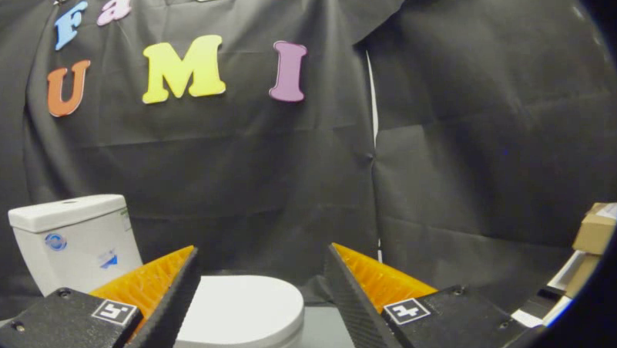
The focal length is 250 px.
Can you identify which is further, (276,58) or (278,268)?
(278,268)

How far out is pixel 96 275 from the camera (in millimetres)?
381

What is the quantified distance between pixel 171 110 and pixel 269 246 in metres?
0.86

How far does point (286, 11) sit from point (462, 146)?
102.9 centimetres

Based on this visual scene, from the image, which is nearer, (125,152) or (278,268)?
(125,152)

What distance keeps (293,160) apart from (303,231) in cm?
38.2

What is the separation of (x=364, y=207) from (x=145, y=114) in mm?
1106

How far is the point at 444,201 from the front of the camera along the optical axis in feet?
2.15

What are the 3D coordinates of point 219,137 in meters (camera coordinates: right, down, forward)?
(-0.378, -0.177, 1.008)

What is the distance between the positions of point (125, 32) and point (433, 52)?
1.40 meters

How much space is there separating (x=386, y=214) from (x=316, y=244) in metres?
0.39

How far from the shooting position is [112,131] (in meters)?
0.89

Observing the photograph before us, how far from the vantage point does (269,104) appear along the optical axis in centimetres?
102.3

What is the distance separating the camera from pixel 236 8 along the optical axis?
2.968 feet

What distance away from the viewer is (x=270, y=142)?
41.78 inches

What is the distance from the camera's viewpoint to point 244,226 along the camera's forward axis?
110.2 cm

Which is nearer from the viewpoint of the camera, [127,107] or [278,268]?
[127,107]

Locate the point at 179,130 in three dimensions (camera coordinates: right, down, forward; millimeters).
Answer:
(-556, -211, 962)

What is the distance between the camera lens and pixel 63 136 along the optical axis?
2.630ft

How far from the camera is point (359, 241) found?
113.4 centimetres

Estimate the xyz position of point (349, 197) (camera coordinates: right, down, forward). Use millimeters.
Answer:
(185, 120, 1106)
